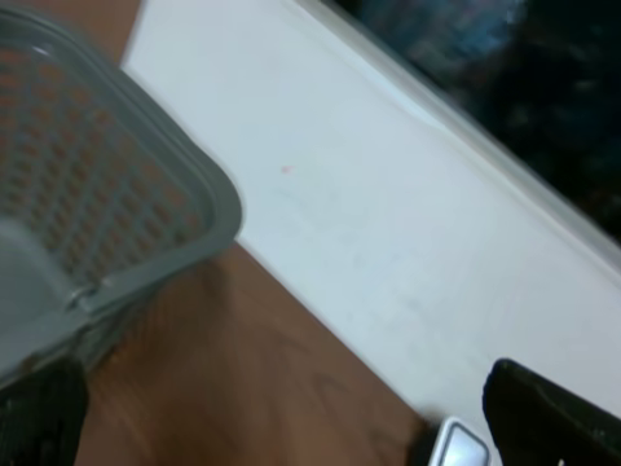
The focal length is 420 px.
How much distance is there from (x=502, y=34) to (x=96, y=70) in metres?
0.499

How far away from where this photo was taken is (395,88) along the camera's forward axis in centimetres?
53.7

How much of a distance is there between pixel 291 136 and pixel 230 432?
40.8 cm

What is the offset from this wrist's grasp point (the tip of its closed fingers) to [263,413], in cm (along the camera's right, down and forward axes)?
(-5.5, 20.1, 44.7)

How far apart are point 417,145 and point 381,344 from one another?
325mm

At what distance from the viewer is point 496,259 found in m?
0.561

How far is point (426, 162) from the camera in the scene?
555mm

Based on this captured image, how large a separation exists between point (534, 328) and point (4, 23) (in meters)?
0.674

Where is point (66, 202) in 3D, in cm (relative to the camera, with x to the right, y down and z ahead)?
(-26.5, -3.3, 43.7)

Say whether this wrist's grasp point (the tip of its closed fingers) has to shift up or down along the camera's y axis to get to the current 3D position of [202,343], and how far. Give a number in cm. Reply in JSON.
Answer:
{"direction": "down", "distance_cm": 11.5}

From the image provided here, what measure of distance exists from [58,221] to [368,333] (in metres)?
0.477

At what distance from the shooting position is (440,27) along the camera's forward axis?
23.19 inches

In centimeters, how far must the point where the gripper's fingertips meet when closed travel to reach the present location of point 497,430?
4.9

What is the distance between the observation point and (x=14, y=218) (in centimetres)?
47.5

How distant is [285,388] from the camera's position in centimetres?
58.6

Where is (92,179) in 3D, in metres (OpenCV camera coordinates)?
(-0.219, -0.054, 0.407)

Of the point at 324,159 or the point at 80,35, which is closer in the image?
the point at 80,35

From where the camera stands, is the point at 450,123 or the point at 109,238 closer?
the point at 109,238

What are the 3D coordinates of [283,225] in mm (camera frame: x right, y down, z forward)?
(-44, -12, 684)

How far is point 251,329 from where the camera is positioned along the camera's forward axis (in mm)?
623

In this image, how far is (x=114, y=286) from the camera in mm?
226

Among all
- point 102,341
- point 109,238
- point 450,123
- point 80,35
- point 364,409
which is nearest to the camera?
point 102,341

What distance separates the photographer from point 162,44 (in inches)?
26.05

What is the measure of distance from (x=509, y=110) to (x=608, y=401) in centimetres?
40.6

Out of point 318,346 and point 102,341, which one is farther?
point 318,346

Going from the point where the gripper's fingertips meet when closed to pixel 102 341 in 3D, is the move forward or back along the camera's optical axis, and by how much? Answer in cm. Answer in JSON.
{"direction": "forward", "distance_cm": 24.4}

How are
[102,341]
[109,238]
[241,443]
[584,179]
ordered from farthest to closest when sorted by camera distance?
[584,179] → [241,443] → [109,238] → [102,341]
